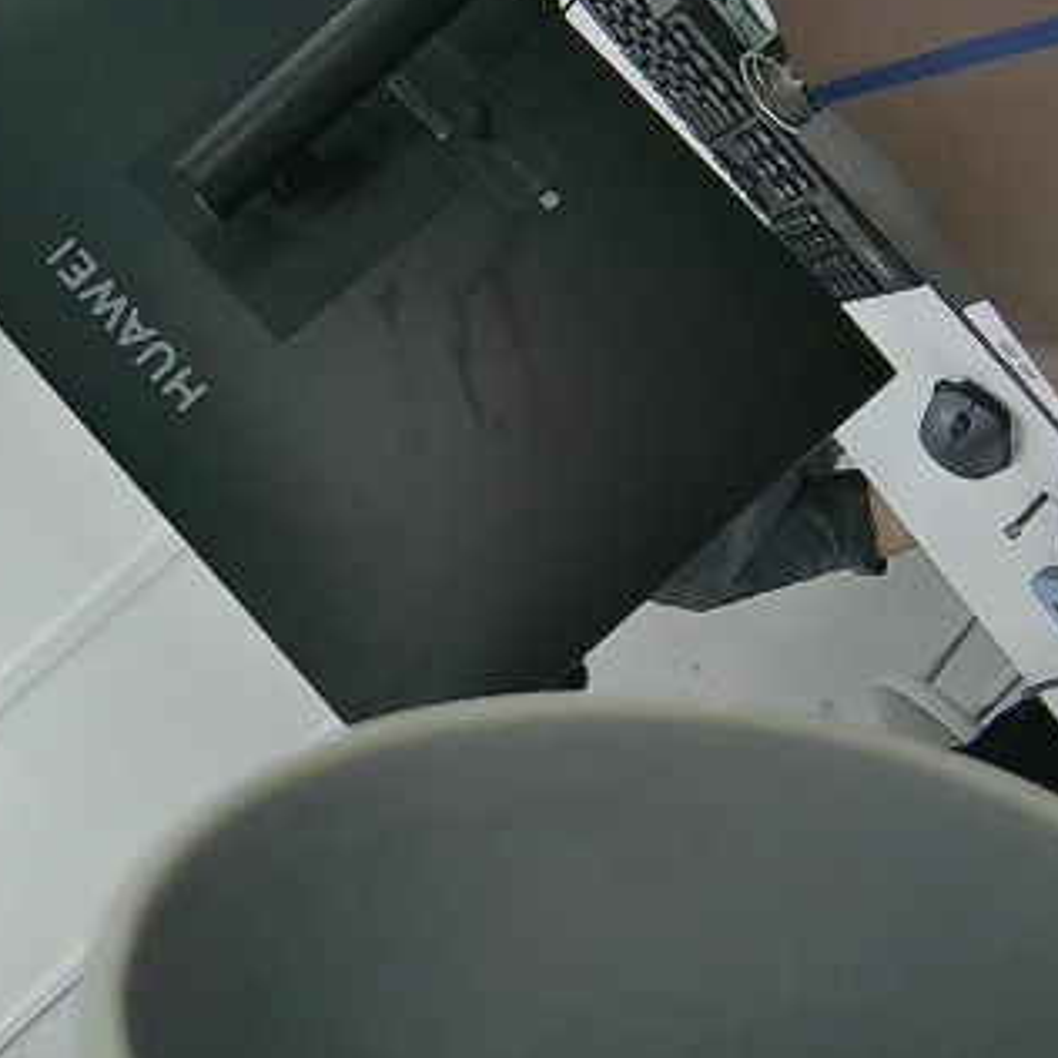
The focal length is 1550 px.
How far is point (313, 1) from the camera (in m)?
0.788
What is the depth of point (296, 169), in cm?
76.6
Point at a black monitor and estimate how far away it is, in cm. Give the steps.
Location: (323, 309)
Edge pixels: (79, 416), (551, 0)
Size in pixels = √((551 − 79)² + (416 − 0)²) = 629 px
Real size ≈ 31.5 cm
Depth = focal length × real size / size in pixels = 1550 × 31.5 / 629 = 77.6 cm
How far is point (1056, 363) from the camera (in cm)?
68.9
